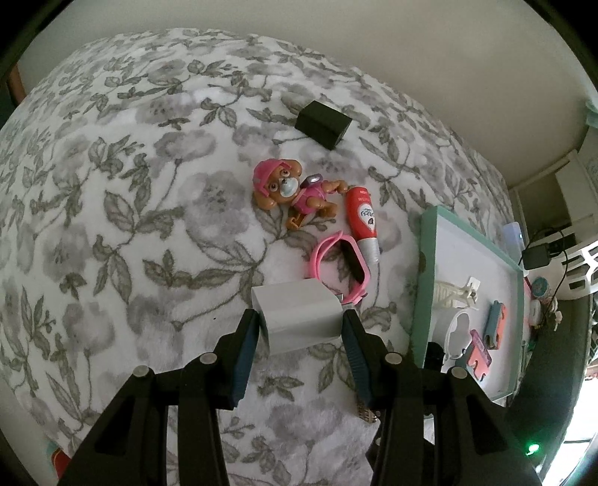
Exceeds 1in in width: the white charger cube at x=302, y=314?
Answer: Yep.
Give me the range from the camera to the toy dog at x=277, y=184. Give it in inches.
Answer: About 7.0in.
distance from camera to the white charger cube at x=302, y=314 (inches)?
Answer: Around 4.2in.
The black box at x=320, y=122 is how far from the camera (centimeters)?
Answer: Estimated at 21.3cm.
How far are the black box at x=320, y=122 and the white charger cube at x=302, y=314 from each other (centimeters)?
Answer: 20.1cm or so.
